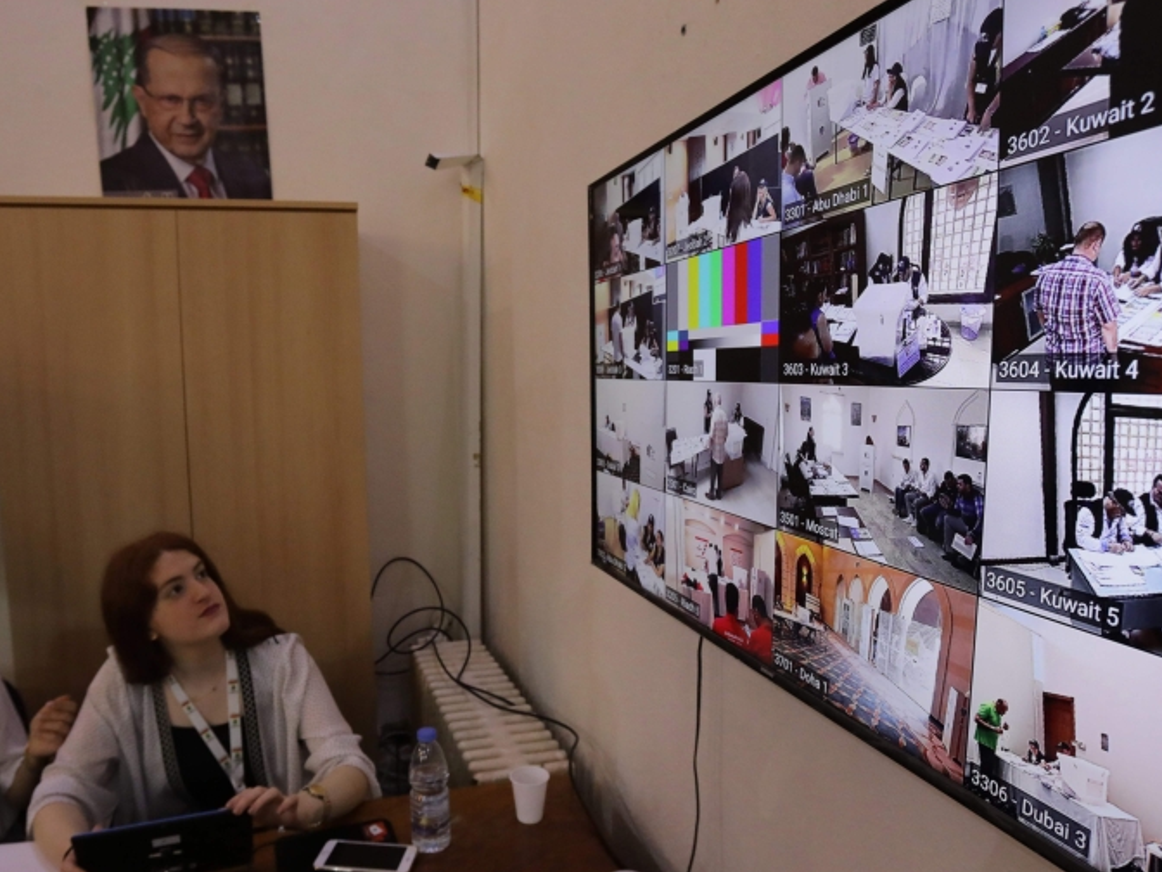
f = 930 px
Need depth of the framed portrait of man near <180, 102> from the camera.
a) 2.3 meters
b) 1.3 meters
c) 0.7 meters
d) 0.4 meters
Answer: a) 2.3 meters
Does the woman holding tablet near <194, 717> sit beyond the 3 meters mark from the camera?
a) No
b) Yes
Answer: a) No
Depth-wise, which is further back, the tablet device near <165, 848> or pixel <1059, 803>?
a) pixel <1059, 803>
b) the tablet device near <165, 848>
Answer: b) the tablet device near <165, 848>
What distance is pixel <163, 466> from the camera at?
a) 2.1 meters
b) 3.2 meters
Answer: a) 2.1 meters
I'm wondering how far the tablet device near <165, 848> is from the framed portrait of man near <180, 102>.
a) 1.8 meters
b) 3.0 meters
c) 5.1 meters
Answer: a) 1.8 meters
distance from camera to pixel <913, 277>?
a) 0.5 meters
b) 0.8 meters
c) 1.3 meters
Answer: b) 0.8 meters
